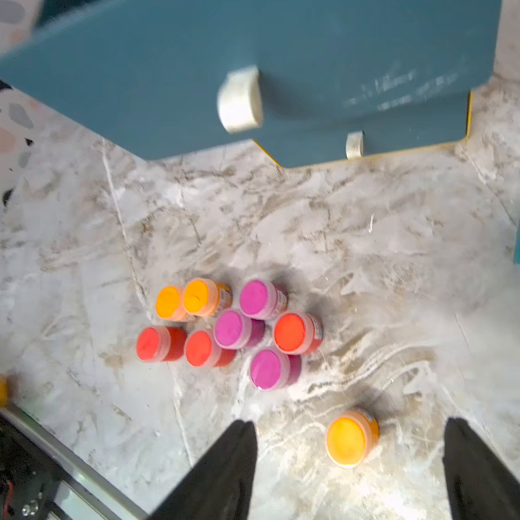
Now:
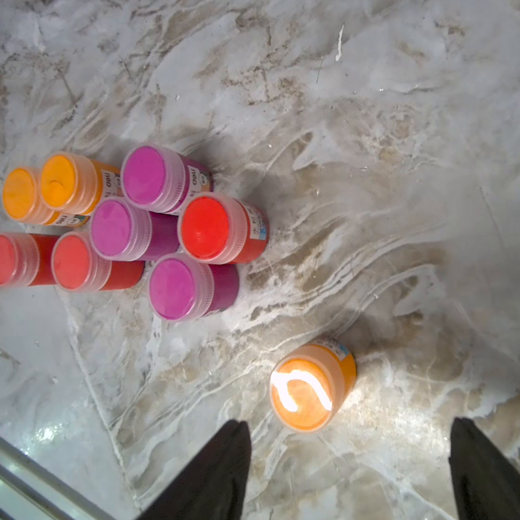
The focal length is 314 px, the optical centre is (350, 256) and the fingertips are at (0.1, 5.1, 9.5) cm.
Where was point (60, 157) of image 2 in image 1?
[199, 281]
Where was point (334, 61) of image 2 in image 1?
[368, 232]
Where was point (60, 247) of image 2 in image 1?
[192, 338]
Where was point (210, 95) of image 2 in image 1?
[290, 245]
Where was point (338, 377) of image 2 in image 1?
[368, 433]
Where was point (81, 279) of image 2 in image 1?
[203, 360]
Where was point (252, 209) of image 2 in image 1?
[315, 319]
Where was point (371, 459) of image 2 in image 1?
[388, 498]
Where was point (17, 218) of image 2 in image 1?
[163, 317]
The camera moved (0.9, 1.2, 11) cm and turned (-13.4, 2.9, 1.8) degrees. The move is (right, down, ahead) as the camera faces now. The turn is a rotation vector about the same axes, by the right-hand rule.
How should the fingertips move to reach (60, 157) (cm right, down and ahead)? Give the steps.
In image 1: (199, 281)
Lens distortion: small
Corrected for the turn = (199, 281) rotated by (13.4, -2.9, -1.8) degrees = (177, 212)
Shift in x = 177 - 60 = 117 px
Pixels from centre = 177 - 350 = -173 px
Depth = (focal length · move right - pixels from centre · move ahead) / shift = (314 · 0.9 - (-173) · 11) / 117 = (282.6 - (-1903)) / 117 = 2185.6 / 117 = 18.7 cm
Right of the camera ≈ -17.3 cm
Down from the camera ≈ -5.4 cm
From the fingertips = (right, down, depth) - fingertips = (-17.3, -5.4, 18.7) - (0.1, 5.1, 9.5) = (-17.4, -10.5, 9.2) cm
Between the fingers? no
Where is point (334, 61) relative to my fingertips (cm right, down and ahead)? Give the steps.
In image 1: (368, 232)
Lens distortion: small, but non-square pixels can throw off triangulation
Depth by eye ≈ 17.4 cm
Right of the camera ≈ -0.9 cm
Down from the camera ≈ -10.1 cm
From the fingertips = (right, down, depth) - fingertips = (-0.9, -10.1, 17.4) - (0.1, 5.1, 9.5) = (-1.0, -15.2, 7.9) cm
Between the fingers? no
